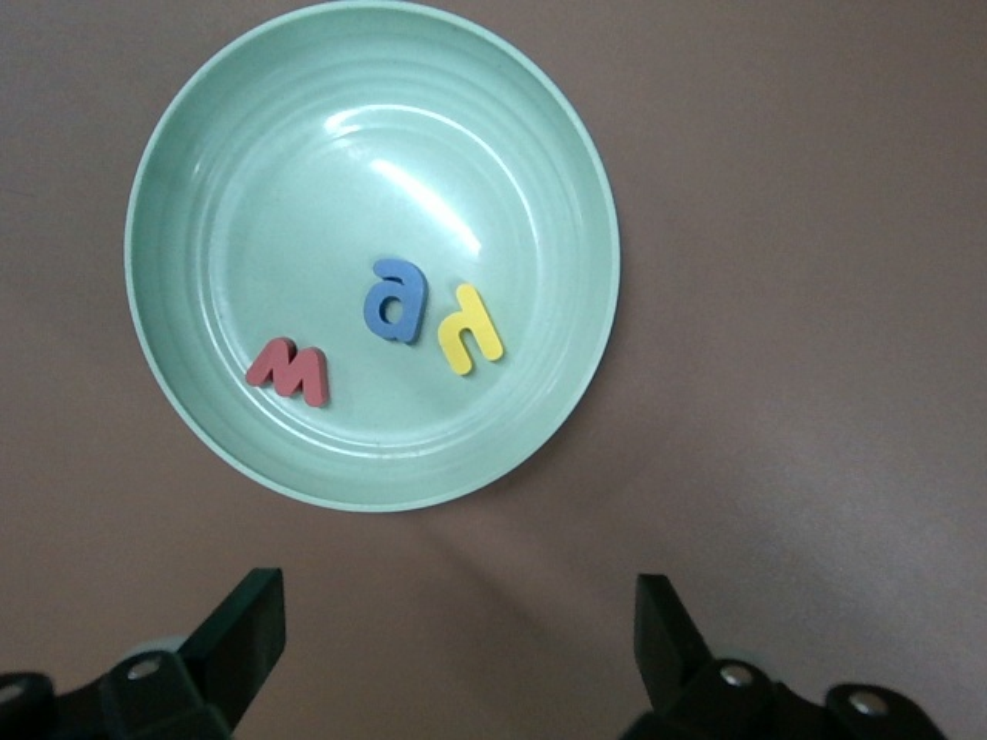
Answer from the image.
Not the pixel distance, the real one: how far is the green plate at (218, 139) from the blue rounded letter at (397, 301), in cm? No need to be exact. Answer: 10
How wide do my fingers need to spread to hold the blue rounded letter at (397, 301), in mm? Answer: 25
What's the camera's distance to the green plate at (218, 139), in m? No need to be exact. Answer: 0.25
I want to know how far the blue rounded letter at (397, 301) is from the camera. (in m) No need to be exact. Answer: 0.25
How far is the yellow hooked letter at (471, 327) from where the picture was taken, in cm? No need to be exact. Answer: 25
